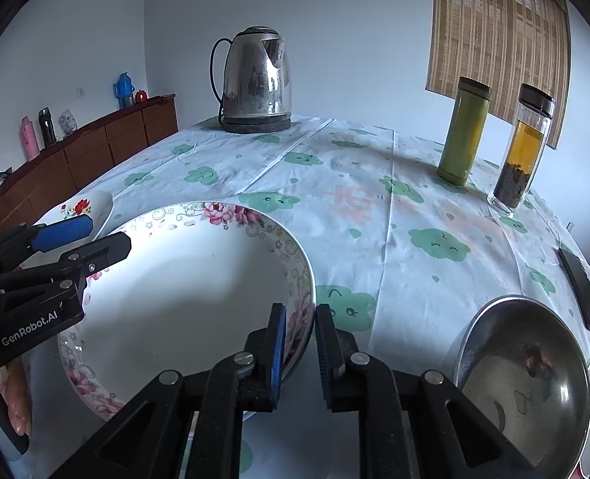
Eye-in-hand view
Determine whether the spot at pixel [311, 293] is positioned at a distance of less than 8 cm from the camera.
No.

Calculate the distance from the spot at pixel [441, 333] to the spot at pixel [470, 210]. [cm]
22.2 cm.

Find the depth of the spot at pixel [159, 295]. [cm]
15.4 cm.

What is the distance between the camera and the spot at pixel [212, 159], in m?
0.357 m.

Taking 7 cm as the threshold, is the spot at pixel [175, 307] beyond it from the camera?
Yes.

